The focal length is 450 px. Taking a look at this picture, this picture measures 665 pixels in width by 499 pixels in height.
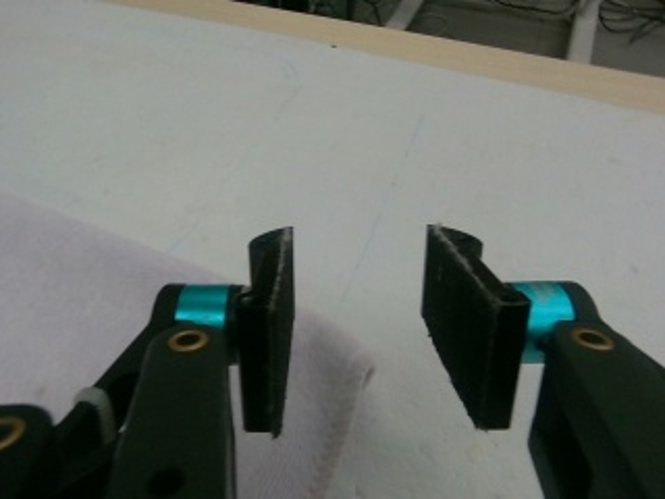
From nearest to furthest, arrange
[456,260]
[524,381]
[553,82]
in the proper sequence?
[456,260], [524,381], [553,82]

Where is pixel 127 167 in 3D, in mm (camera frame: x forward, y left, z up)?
(209, 97, 39)

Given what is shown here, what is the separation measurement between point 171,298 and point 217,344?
0.062ft

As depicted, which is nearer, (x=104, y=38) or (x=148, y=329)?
(x=148, y=329)

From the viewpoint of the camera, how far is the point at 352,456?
0.435ft

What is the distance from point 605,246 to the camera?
0.18m

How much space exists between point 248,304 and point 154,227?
12.8 cm

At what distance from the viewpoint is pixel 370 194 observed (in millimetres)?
201

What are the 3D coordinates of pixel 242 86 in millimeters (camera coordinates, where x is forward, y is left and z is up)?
(253, 51, 92)

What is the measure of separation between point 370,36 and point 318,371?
239 millimetres

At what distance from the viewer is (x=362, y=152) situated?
0.715 ft

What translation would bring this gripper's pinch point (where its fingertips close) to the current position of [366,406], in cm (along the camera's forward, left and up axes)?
(2.9, -0.7, -4.1)

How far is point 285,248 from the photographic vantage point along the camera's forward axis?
94 mm

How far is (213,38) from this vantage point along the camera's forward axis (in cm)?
28.8

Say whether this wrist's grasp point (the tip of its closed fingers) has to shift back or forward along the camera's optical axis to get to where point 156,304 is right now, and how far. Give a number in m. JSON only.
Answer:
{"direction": "back", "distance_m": 0.031}

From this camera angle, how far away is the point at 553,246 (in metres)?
0.18

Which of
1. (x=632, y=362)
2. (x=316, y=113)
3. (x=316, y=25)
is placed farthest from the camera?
(x=316, y=25)

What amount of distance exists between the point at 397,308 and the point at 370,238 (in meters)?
0.03

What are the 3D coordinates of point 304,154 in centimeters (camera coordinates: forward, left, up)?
(21.7, 1.4, 4.5)

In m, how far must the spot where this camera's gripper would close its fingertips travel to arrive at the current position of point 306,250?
0.07

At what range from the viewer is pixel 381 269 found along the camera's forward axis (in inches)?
6.91

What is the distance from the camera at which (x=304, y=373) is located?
0.15 metres

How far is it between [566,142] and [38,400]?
248mm

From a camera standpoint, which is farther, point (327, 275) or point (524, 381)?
point (327, 275)

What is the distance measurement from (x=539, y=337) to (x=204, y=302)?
0.06 meters

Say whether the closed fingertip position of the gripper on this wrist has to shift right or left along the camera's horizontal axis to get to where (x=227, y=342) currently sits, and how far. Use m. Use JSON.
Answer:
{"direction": "left", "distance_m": 0.022}

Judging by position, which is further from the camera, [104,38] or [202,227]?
[104,38]
